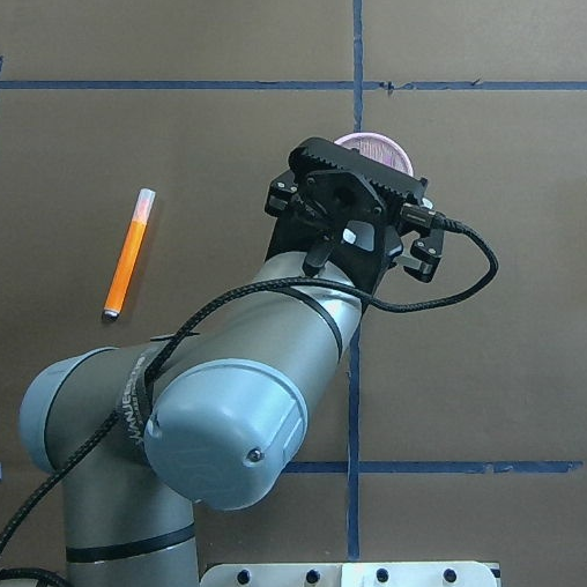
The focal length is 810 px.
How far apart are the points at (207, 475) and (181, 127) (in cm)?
52.2
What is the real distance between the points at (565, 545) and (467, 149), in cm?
39.7
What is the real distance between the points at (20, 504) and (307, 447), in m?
0.268
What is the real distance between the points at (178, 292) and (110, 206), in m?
0.122
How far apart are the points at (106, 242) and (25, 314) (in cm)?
10.4
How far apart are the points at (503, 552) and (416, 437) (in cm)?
12.6
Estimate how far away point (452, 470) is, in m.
0.759
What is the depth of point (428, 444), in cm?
76.5
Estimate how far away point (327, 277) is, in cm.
50.7
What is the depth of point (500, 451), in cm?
76.4
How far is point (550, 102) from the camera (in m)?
0.892
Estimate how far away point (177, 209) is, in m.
0.847
